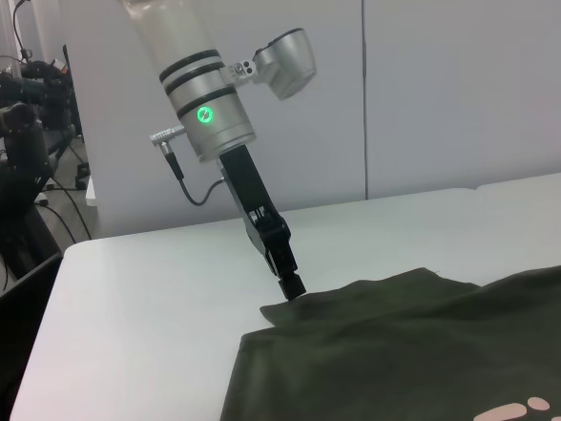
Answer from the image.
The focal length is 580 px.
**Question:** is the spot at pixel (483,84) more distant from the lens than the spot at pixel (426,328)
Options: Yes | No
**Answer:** Yes

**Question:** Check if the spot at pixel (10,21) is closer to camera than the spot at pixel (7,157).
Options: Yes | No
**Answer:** No

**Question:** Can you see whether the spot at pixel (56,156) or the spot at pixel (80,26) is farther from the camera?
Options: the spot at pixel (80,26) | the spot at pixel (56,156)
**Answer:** the spot at pixel (56,156)

